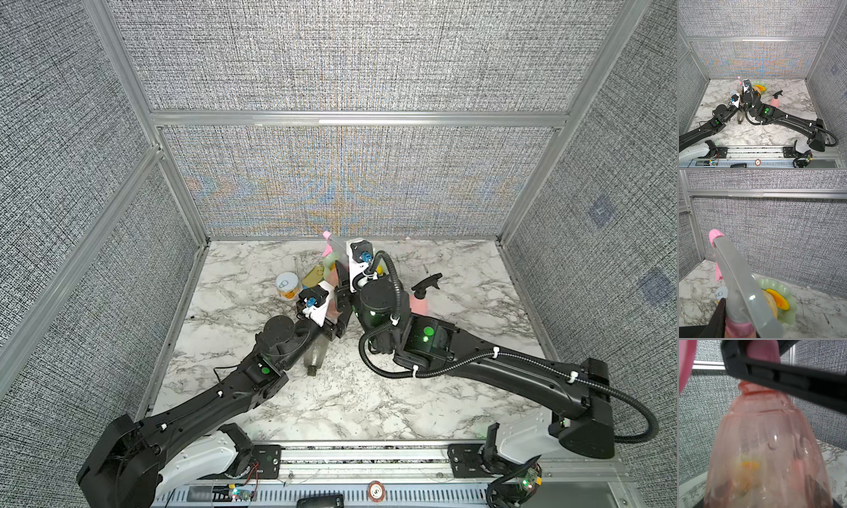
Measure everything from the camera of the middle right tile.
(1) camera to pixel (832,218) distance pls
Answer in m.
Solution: 0.464 meters
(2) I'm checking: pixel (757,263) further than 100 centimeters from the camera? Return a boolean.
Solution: false
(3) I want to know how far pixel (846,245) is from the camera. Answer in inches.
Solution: 19.9 inches
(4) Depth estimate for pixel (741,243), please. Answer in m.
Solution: 0.624 meters
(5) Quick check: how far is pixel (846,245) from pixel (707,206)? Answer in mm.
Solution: 752 millimeters
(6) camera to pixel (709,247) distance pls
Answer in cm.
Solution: 68.7 centimeters
